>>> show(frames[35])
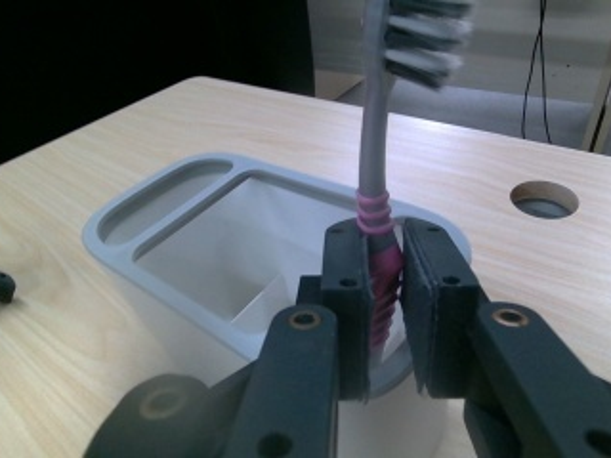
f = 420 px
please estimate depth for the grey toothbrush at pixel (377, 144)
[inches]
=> 3.6
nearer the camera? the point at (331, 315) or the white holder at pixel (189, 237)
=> point at (331, 315)
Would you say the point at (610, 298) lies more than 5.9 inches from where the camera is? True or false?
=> true
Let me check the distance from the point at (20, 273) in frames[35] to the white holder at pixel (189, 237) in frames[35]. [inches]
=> 9.9
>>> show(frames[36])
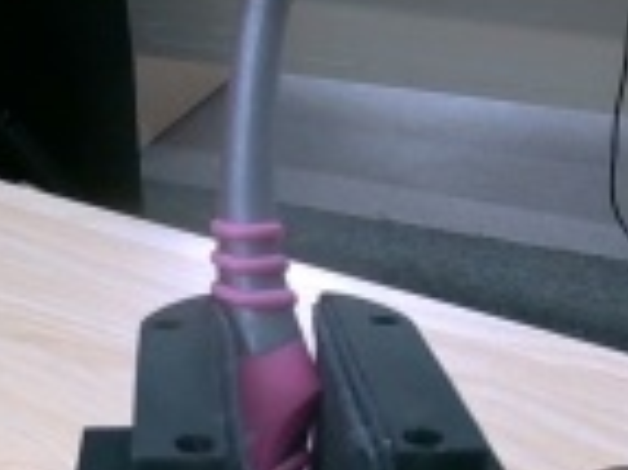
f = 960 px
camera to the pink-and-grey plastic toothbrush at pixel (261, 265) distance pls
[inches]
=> 3.9
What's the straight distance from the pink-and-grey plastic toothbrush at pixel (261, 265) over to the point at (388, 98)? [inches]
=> 65.6
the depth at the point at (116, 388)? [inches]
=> 16.7
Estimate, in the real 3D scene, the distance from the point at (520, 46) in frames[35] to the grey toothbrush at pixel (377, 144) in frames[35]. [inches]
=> 56.2
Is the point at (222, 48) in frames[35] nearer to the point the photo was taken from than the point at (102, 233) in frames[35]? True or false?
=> false
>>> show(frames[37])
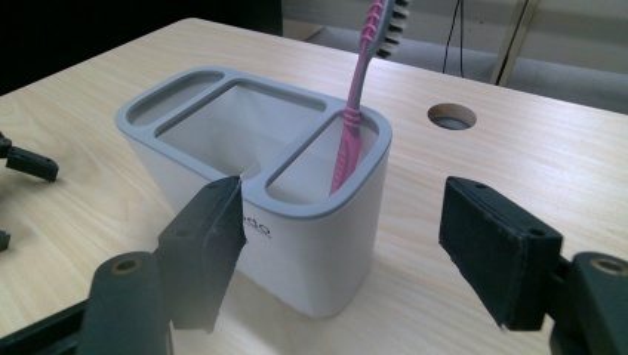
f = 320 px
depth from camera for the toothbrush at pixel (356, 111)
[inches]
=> 6.3
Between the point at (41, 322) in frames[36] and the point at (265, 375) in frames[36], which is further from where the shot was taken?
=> point at (41, 322) in frames[36]
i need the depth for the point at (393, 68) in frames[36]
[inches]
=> 63.7
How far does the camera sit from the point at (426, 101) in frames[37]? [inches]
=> 14.3
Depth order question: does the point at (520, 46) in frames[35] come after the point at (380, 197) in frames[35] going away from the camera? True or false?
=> true
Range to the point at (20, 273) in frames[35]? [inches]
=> 14.1
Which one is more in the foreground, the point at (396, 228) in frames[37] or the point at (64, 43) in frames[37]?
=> point at (396, 228) in frames[37]
